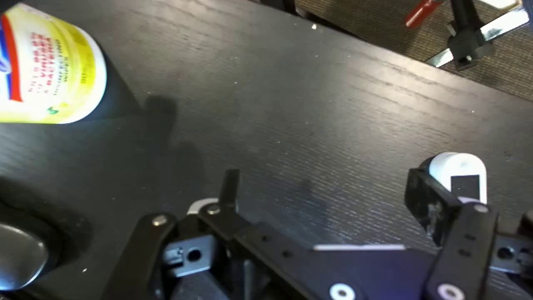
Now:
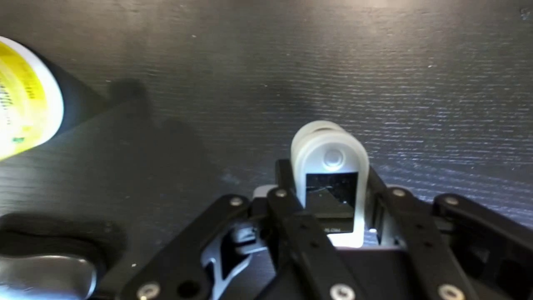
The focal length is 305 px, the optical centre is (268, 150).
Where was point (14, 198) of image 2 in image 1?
[10, 164]
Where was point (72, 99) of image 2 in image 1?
[110, 96]
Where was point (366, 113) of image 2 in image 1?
[357, 196]
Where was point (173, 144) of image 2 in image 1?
[178, 165]
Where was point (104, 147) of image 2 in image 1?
[117, 146]
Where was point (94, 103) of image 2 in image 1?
[128, 106]
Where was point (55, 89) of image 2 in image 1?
[102, 83]
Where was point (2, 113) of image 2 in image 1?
[54, 85]
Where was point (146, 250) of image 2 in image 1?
[105, 259]
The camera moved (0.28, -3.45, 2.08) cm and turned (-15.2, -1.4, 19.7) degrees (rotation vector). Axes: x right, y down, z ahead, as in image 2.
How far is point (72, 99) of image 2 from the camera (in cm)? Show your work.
In image 1: (110, 96)
Lens distortion: small
Corrected for the turn = (110, 96) rotated by (15.2, 1.4, -19.7) degrees = (87, 70)
Parallax in y = 70 - 99 = -29 px
Pixels from centre = 70 - 150 = -80 px
Depth = (focal length × move down - pixels from centre × move ahead) / parallax = (305 × (-3.45) - (-80) × 2.08) / (-29) = (-1052.25 - (-166.4)) / (-29) = -885.85 / (-29) = 30.5 cm
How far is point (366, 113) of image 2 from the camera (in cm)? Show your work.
In image 1: (357, 196)
Lens distortion: small
Corrected for the turn = (357, 196) rotated by (15.2, 1.4, -19.7) degrees = (362, 82)
Parallax in y = 82 - 113 = -31 px
Pixels from centre = 82 - 150 = -68 px
Depth = (focal length × move down - pixels from centre × move ahead) / parallax = (305 × (-3.45) - (-68) × 2.08) / (-31) = (-1052.25 - (-141.44)) / (-31) = -910.81 / (-31) = 29.4 cm
